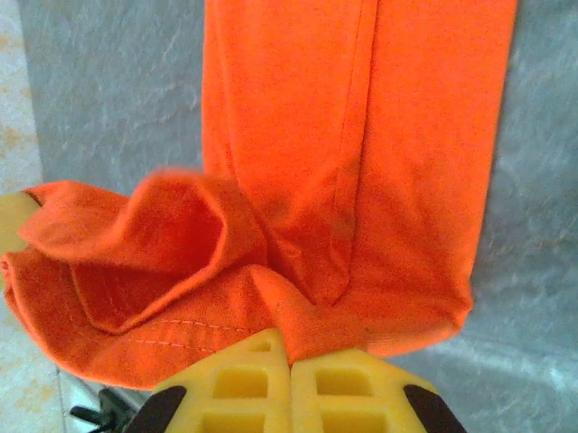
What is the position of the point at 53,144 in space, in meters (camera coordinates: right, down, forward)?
(-0.319, -0.092, 0.466)

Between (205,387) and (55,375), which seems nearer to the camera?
(205,387)

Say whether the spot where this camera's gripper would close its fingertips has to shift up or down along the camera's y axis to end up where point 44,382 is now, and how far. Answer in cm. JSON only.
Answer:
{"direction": "down", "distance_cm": 24.9}

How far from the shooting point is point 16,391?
56.3 cm

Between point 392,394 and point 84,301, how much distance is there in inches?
4.66

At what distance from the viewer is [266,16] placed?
190mm

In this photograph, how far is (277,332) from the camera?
0.086 meters

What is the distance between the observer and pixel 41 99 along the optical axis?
0.479 m

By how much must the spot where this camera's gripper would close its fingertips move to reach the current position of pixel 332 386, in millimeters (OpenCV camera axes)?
(8, 1, -21)

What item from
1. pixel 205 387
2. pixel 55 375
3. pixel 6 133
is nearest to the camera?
pixel 205 387

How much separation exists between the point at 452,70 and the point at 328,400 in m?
0.127

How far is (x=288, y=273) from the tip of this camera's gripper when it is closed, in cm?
5.4

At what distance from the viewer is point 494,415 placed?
0.481 feet

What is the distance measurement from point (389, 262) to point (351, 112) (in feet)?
0.238

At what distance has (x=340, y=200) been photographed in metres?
0.173

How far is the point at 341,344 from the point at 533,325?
0.324 ft

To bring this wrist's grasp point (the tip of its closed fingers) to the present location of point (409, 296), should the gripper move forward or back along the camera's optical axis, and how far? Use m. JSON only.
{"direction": "forward", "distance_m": 0.065}

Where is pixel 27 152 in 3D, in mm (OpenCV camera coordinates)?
(-418, -96, 551)

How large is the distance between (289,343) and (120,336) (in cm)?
7.9

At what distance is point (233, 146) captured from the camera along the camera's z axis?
213 millimetres

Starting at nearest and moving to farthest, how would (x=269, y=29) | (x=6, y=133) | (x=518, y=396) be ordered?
(x=518, y=396), (x=269, y=29), (x=6, y=133)

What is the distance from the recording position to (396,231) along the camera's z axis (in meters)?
0.160

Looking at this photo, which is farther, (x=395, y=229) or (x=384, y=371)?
(x=395, y=229)

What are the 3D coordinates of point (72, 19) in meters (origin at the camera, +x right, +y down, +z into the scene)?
(-0.235, -0.208, 0.374)

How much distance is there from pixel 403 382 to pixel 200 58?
24.1 cm

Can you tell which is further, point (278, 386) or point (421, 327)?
point (421, 327)

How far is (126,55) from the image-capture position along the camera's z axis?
308mm
